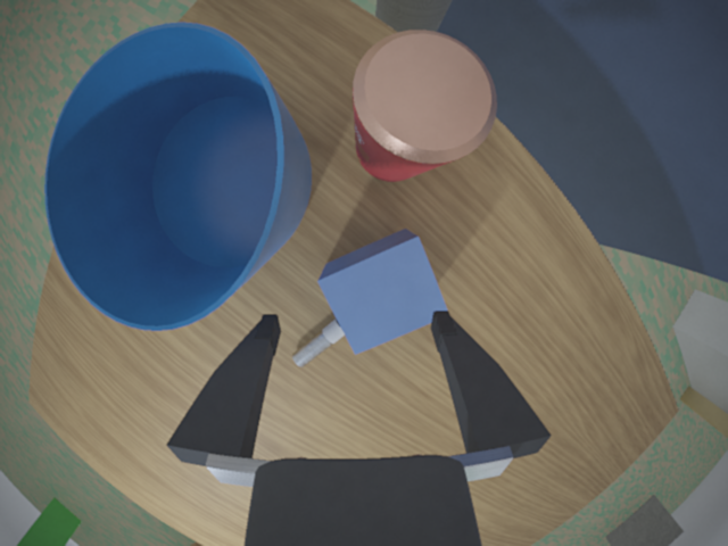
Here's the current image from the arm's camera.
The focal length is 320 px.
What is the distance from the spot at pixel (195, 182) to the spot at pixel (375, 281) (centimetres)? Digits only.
16.2
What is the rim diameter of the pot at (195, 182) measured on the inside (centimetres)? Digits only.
14.6
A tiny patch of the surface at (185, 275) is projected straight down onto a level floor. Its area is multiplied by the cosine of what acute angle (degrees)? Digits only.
87
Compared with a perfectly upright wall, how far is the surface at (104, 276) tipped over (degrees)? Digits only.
3
